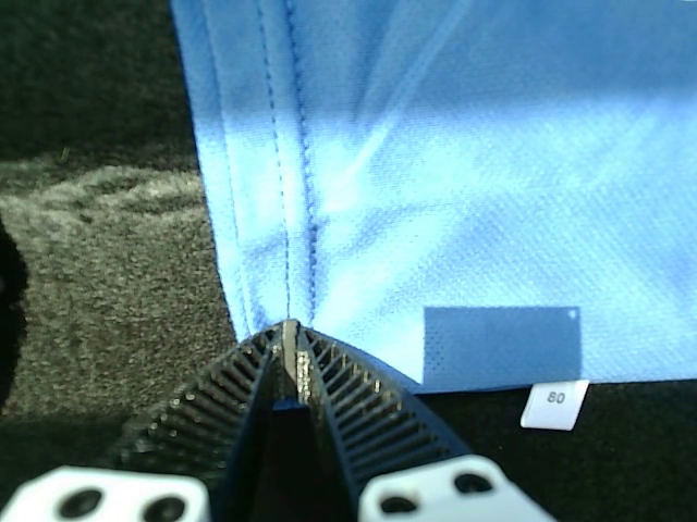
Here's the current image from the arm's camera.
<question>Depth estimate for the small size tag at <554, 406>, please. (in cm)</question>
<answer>14.2 centimetres</answer>
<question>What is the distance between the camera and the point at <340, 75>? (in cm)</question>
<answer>12.1 centimetres</answer>
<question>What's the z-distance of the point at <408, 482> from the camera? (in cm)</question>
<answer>7.4 centimetres</answer>
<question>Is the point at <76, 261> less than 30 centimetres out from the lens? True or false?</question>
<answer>true</answer>
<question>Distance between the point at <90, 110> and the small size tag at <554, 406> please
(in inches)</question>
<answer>5.8 inches</answer>
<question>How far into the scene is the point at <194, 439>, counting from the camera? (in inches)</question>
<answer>3.4 inches</answer>
